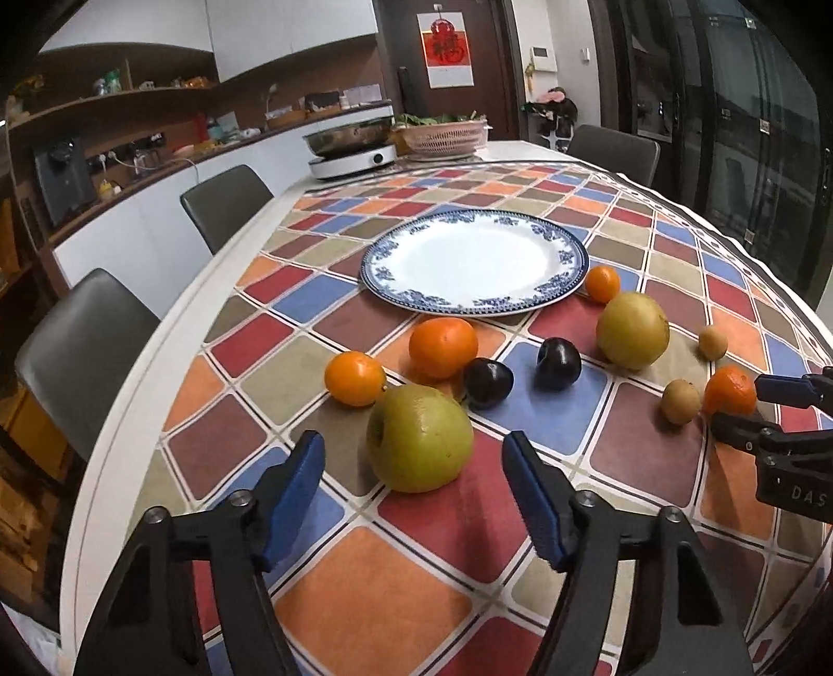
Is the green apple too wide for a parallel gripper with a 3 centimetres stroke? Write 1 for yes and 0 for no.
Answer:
1
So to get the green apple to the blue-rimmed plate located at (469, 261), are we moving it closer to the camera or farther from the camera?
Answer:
farther
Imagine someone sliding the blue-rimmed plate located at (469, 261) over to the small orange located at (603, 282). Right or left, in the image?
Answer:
right
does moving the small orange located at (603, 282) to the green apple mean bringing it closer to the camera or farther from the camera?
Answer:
closer
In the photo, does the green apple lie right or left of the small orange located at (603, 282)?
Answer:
left
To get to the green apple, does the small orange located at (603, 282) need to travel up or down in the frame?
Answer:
down
